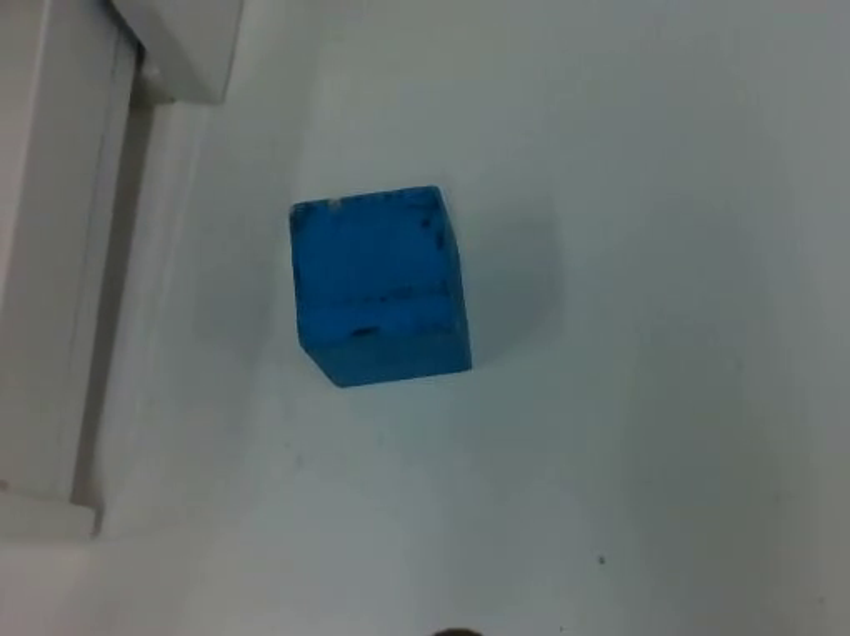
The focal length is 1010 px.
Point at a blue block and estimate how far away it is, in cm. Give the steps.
Location: (375, 257)
Edge pixels: (365, 196), (390, 380)
Apparent span = √((390 − 365)² + (380 − 196)²) = 186 px
Real span ≈ 6.5 cm
Distance from the camera = focal length × real span ÷ apparent span = 1010 × 6.5 ÷ 186 = 35.3 cm
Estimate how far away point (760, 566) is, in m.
0.344
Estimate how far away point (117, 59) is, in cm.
35.7
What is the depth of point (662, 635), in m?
0.340
